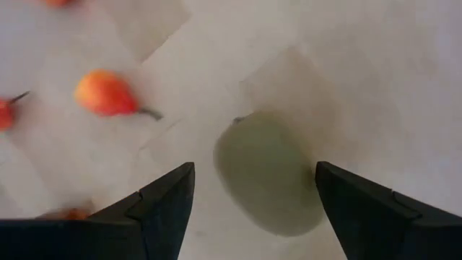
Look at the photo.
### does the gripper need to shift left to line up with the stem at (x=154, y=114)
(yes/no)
Yes.

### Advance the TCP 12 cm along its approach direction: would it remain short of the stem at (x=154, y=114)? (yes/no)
No.

